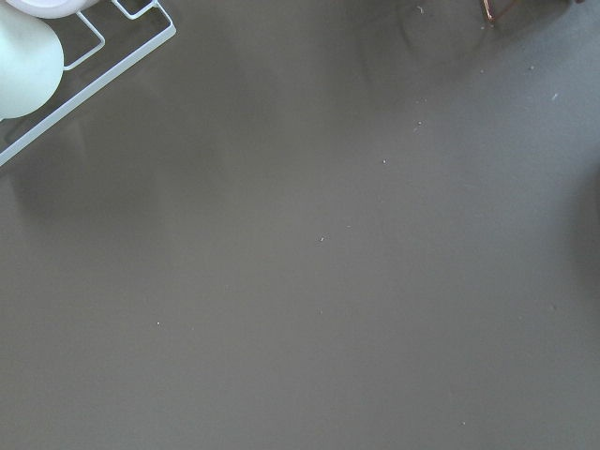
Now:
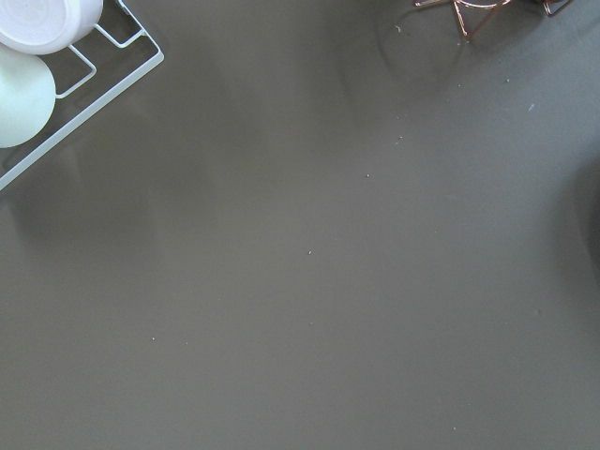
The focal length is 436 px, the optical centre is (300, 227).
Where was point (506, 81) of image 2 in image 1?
[530, 68]
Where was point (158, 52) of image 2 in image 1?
[170, 25]
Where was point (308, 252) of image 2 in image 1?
[320, 239]
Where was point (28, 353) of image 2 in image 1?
[28, 334]
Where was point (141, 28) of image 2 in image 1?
[153, 0]
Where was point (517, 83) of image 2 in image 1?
[542, 71]
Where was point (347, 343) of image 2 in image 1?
[357, 333]
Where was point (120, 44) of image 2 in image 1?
[130, 15]
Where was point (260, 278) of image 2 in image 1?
[269, 264]
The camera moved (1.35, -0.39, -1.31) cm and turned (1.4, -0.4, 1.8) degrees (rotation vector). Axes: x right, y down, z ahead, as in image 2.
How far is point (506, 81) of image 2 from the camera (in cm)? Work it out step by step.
Match in image 1: (530, 68)
Lens distortion: small
With the camera's turn undone = (530, 68) rotated by (-1.4, 0.4, -1.8) degrees = (527, 72)
Shift in x = 527 − 506 = 21 px
Pixels from centre = 527 − 300 = 227 px
Depth = (focal length × move right − pixels from centre × move ahead) ÷ shift = (436 × 1.35 − 227 × (-1.31)) ÷ 21 = (588.6 − (-297.37)) ÷ 21 = 885.97 ÷ 21 = 42.2 cm
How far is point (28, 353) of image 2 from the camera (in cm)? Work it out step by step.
Match in image 1: (28, 334)
Lens distortion: small
With the camera's turn undone = (28, 334) rotated by (-1.4, 0.4, -1.8) degrees = (34, 353)
Shift in x = 34 − 28 = 6 px, too small to triangulate
Depth by eye ≈ 38.6 cm
